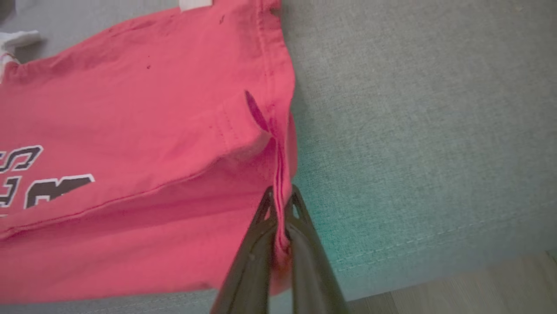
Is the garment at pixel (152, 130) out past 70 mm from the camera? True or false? True
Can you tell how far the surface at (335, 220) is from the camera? 128 mm
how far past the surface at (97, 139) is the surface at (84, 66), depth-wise 26 mm
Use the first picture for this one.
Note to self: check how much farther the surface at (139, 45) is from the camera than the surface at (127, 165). 31 mm
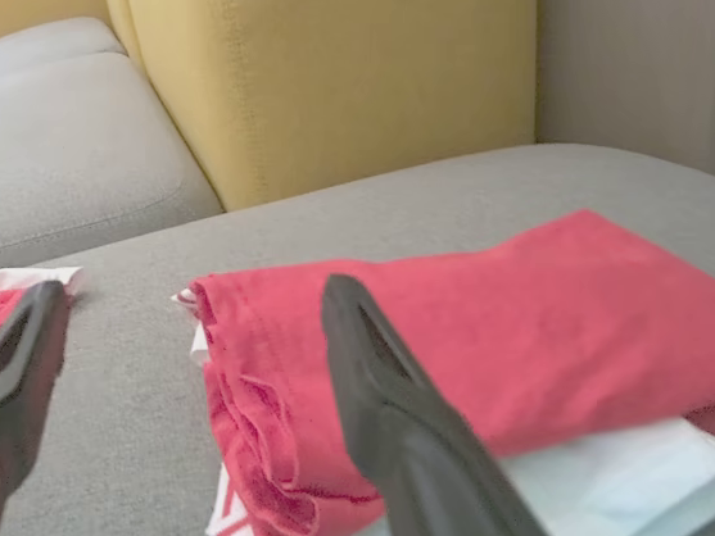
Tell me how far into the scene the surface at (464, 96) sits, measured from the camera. 631 mm
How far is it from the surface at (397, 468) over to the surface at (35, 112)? 1023 mm
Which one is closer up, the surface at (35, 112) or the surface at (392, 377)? The surface at (392, 377)
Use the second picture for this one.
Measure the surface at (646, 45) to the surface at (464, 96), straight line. 144 mm
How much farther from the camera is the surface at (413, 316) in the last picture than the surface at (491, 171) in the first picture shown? 146 mm
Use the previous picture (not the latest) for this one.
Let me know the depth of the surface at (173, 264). 141 mm
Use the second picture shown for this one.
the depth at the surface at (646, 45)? 571 mm
